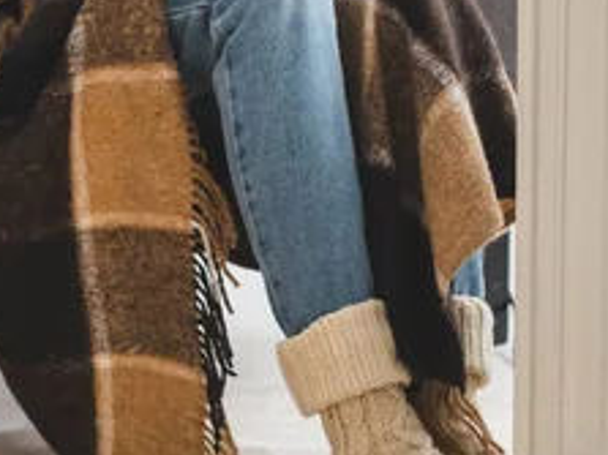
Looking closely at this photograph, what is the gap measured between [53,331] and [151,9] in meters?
0.28

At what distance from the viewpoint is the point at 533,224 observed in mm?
1350

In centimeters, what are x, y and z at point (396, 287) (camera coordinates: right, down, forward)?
(7, 5, 165)

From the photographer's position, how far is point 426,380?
1692 millimetres

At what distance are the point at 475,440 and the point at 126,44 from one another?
16.5 inches

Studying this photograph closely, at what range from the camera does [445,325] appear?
1648mm

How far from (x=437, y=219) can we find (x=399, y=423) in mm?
158

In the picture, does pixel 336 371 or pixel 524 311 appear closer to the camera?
pixel 524 311

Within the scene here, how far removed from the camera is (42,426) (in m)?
1.82

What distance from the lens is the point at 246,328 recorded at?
2445mm

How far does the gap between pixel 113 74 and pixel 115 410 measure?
0.28 metres

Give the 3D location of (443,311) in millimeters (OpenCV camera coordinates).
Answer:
(107, 65, 1649)

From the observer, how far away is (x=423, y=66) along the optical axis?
164cm

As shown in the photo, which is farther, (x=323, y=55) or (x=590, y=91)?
(x=323, y=55)

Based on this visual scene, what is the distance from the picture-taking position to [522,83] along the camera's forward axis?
1.34 metres

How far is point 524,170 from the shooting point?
1.35m

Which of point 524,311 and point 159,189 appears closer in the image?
point 524,311

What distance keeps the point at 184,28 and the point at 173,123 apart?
8 centimetres

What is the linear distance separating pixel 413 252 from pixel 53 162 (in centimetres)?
31

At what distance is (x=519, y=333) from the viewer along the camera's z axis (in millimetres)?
1369

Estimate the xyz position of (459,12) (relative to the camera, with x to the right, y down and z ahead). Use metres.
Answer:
(0.12, -0.17, 1.68)
